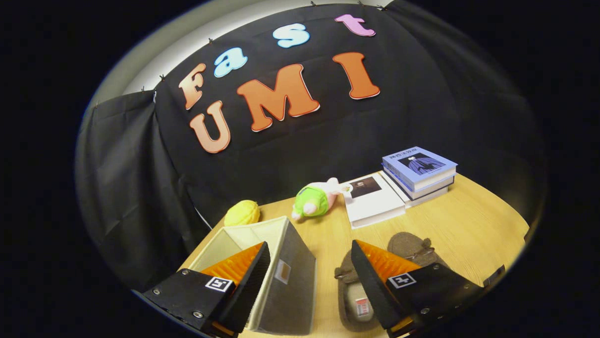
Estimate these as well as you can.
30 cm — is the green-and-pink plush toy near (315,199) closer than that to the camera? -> nope
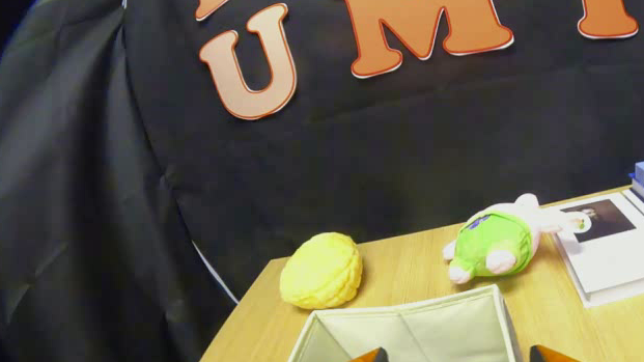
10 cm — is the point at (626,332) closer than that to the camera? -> nope
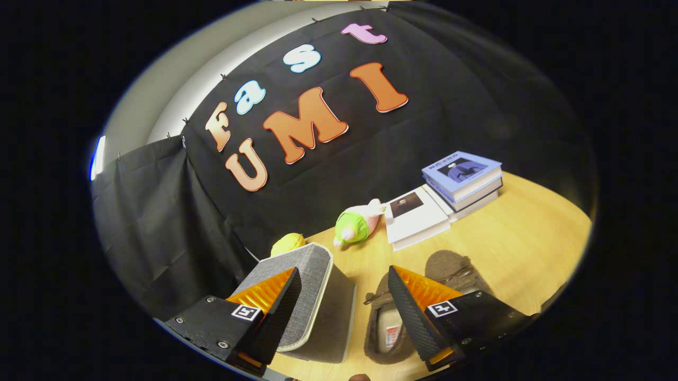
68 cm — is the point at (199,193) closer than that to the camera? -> nope
